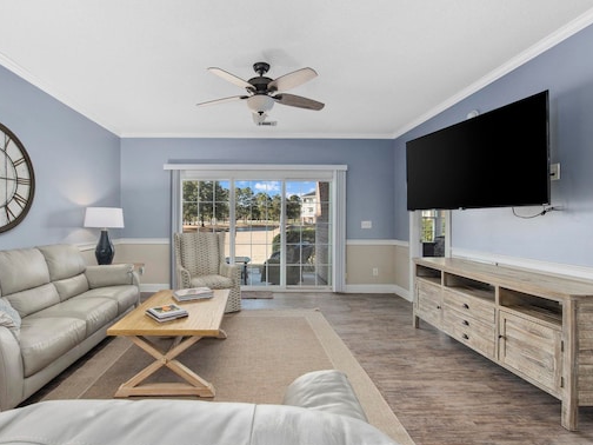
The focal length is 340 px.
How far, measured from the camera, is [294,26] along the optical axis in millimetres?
2432

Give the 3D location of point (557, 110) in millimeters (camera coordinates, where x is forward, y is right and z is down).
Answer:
(2690, 1946, -843)

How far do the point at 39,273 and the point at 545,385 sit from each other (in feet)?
12.8

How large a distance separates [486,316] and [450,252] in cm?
149

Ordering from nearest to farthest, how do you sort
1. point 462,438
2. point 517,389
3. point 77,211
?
point 462,438
point 517,389
point 77,211

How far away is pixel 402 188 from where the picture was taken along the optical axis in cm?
533

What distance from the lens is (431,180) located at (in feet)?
11.7

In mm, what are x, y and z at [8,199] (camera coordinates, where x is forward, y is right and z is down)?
(2893, -2585, -205)

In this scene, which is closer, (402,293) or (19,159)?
(19,159)

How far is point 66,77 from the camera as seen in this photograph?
3205 millimetres

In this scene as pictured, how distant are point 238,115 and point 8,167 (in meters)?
2.55

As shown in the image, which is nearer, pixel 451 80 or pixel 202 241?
pixel 451 80

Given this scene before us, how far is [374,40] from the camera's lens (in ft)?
8.75

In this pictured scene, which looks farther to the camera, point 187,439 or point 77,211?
point 77,211

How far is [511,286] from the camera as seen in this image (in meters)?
2.43

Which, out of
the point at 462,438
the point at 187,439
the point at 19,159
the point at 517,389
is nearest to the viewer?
the point at 187,439

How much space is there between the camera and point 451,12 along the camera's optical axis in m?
2.34

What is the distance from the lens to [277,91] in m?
2.94

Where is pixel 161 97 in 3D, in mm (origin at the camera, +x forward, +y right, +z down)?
(3738, -1522, -1408)

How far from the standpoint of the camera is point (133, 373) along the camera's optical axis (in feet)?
8.32

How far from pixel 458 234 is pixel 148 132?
4602 mm

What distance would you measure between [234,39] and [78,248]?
3058 mm

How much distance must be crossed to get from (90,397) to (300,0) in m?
2.93
